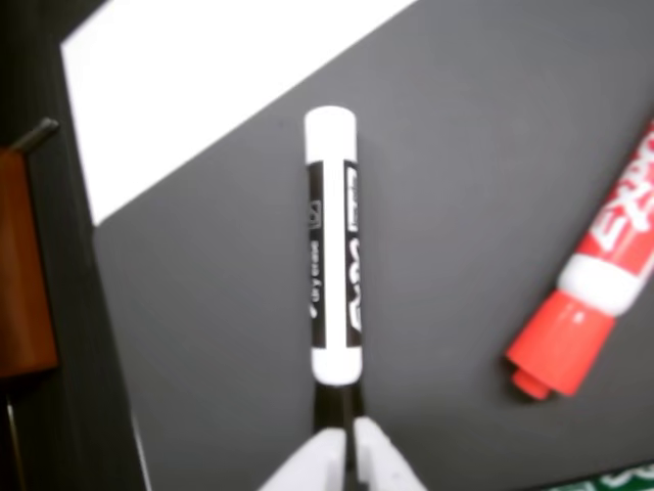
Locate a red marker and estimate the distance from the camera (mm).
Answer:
(602, 275), 85 mm

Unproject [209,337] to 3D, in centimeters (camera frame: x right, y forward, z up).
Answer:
(-5.3, 16.4, -4.0)

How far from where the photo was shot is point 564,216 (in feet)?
0.37

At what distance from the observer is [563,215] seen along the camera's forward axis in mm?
111

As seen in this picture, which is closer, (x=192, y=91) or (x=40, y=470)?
(x=192, y=91)

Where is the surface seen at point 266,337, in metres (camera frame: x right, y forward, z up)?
(-0.025, 0.152, -0.037)

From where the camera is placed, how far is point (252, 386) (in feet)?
0.50

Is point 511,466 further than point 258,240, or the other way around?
point 258,240

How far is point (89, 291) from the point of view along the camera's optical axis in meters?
0.22

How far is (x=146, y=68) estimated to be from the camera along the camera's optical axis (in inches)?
7.61

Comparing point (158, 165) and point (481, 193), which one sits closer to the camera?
point (481, 193)

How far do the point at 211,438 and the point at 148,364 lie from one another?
49mm

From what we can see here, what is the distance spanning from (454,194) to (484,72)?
1.73 inches

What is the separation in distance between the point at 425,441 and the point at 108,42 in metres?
0.26

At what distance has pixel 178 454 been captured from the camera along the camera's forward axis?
0.17 meters

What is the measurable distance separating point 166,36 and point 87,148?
80 mm

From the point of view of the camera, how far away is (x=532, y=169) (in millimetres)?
116

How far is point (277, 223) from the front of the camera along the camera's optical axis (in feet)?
0.51
